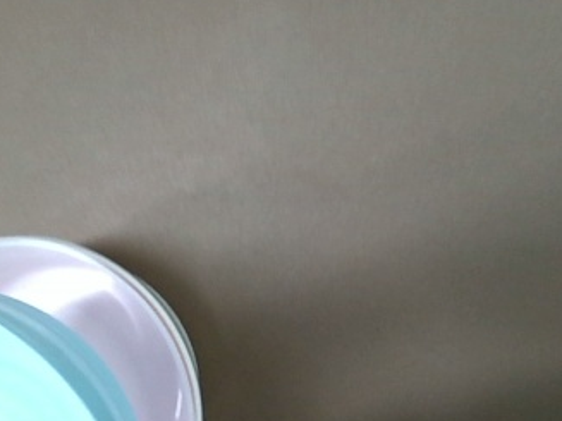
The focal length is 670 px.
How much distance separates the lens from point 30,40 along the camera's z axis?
0.857 ft

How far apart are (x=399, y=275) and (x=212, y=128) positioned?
0.088m

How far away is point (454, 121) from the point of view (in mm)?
245

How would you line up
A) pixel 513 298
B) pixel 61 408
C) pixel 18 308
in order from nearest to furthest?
1. pixel 18 308
2. pixel 61 408
3. pixel 513 298

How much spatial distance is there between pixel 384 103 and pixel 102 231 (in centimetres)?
11.6

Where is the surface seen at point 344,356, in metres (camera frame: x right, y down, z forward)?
(0.023, 0.054, 0.248)

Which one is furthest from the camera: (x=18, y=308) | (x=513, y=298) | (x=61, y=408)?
(x=513, y=298)

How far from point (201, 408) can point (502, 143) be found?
14.3 centimetres

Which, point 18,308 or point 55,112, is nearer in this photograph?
point 18,308

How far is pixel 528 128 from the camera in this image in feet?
0.797

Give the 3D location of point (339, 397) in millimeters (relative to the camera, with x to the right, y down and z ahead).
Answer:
(22, 70, 248)

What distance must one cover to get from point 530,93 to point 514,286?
6.5 centimetres

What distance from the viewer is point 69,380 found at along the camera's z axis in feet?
0.449

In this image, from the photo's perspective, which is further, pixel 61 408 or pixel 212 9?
pixel 212 9

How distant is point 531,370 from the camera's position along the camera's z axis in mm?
242

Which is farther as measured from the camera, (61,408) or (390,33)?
(390,33)

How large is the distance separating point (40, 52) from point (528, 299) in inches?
8.06

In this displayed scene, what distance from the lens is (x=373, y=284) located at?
0.811 ft

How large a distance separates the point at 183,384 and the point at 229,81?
0.376 feet

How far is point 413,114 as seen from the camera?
0.247 m

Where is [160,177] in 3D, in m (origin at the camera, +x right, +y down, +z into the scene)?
(-0.047, -0.012, 0.256)

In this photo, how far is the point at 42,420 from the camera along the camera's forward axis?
178mm

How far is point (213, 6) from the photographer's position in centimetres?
25.4
